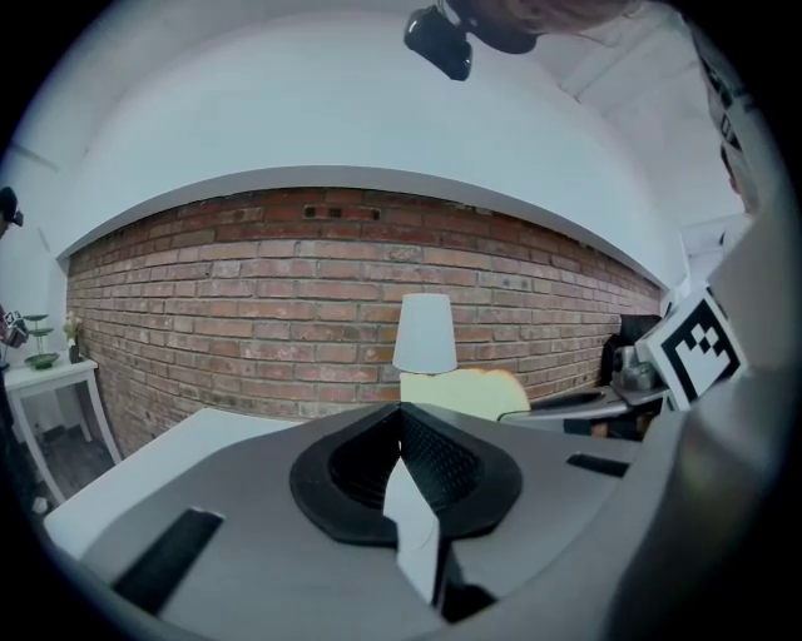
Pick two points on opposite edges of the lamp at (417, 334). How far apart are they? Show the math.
Actual size ≈ 12.4 cm
Edge pixels: (397, 334), (453, 334)
Size in pixels = 453 − 397 = 56 px
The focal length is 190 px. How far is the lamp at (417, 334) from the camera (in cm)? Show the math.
Distance = focal length × actual size / size in pixels = 190 × 12.4 / 56 = 42.1 cm
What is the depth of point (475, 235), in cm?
55.9
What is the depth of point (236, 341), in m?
0.445
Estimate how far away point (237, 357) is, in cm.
44.5
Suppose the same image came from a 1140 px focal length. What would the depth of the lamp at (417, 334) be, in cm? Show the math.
Distance = focal length × actual size / size in pixels = 1140 × 12.4 / 56 = 252.4 cm
